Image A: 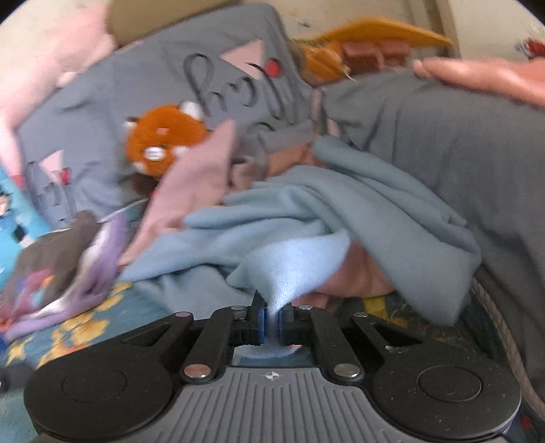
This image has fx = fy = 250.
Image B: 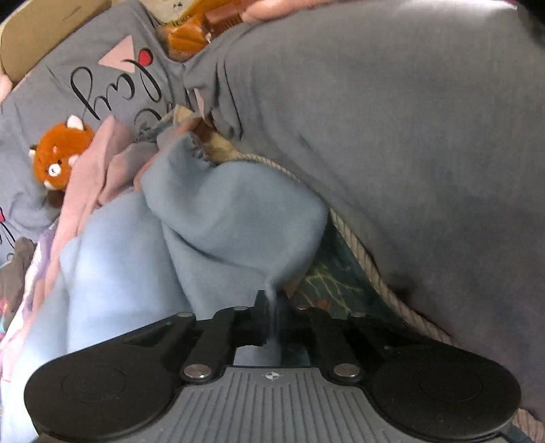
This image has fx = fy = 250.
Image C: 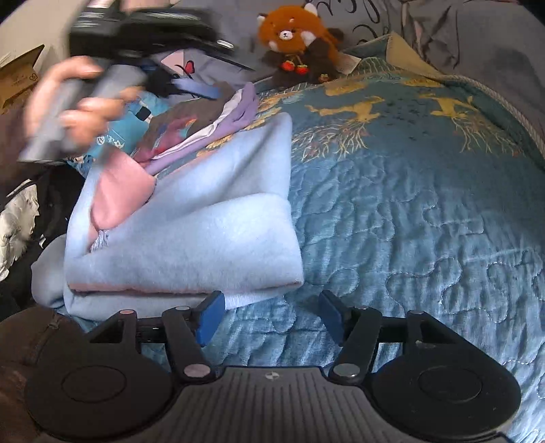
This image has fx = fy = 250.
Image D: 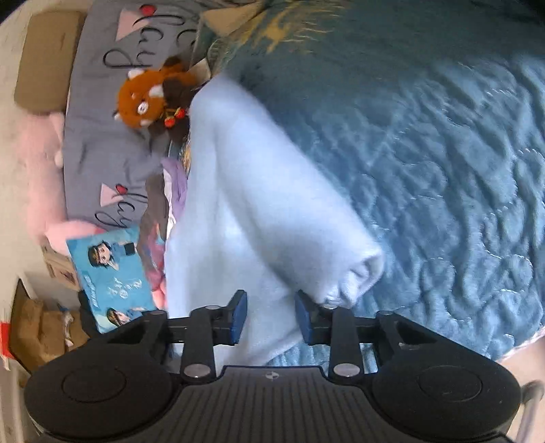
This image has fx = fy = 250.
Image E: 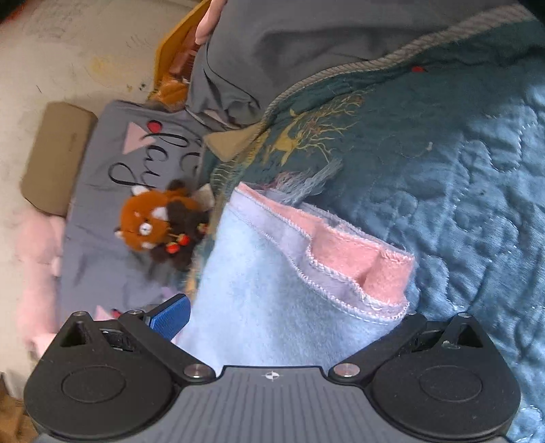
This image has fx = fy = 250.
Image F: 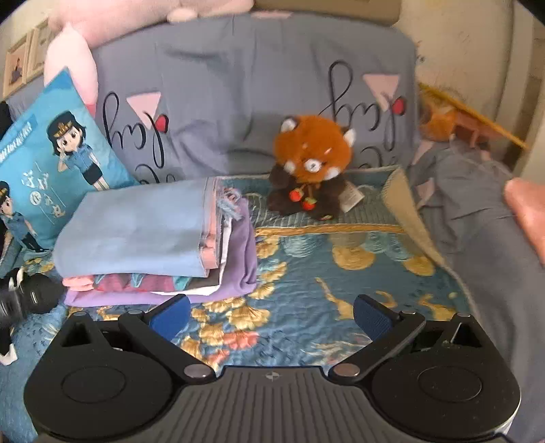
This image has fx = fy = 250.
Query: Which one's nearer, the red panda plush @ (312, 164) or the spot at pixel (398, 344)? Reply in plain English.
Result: The spot at pixel (398, 344) is nearer the lens.
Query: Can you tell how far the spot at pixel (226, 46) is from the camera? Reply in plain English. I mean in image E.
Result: It's 0.278 metres away.
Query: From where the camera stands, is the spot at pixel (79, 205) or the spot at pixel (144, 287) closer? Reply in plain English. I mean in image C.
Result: The spot at pixel (144, 287).
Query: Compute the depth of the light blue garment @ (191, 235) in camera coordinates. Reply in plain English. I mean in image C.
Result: About 0.181 metres from the camera.
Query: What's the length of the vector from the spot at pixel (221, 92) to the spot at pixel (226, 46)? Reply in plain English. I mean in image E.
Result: The distance is about 0.153 metres.
